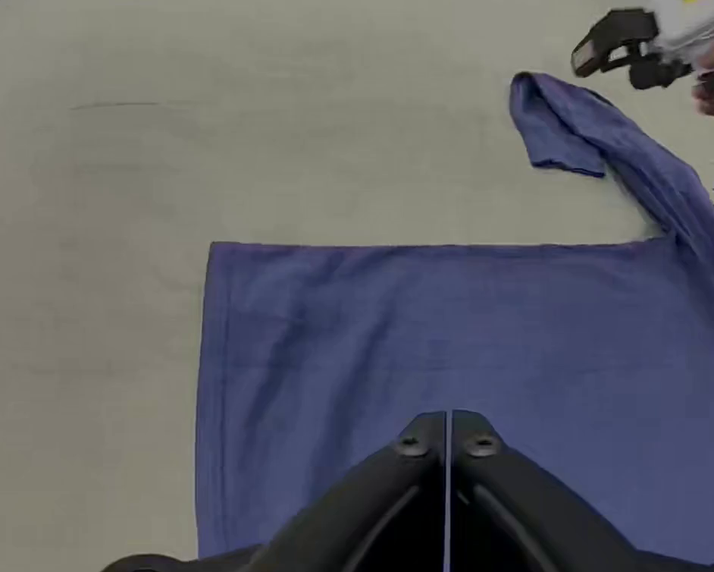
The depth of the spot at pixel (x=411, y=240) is 323 mm.
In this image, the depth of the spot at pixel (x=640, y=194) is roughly 364 mm.
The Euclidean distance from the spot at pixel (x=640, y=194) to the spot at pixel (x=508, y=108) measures 177 mm.
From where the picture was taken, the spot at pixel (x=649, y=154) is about 363 mm away.
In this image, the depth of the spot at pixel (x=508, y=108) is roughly 434 mm.
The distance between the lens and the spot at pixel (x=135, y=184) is 337 mm.
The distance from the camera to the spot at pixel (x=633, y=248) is 323 mm.
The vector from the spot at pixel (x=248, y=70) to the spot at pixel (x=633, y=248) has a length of 437 mm.
